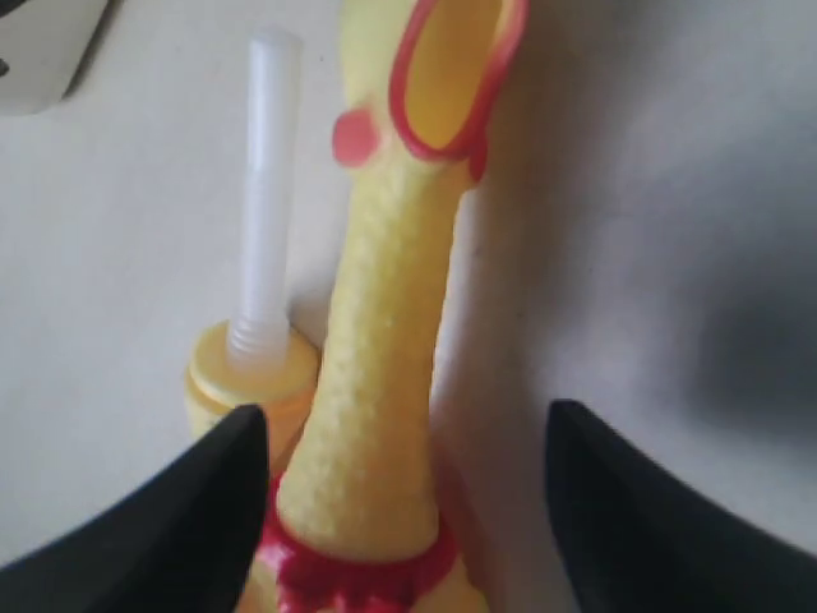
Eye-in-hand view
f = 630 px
TCP lateral offset to the whole rubber chicken (centimeters; use signs: + is right) = -0.9
fingertip-to-white tube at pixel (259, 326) distance (centimeters) = 7.4
tool-frame up/down offset to the whole rubber chicken (centimeters; use signs: + is up) = -2.5
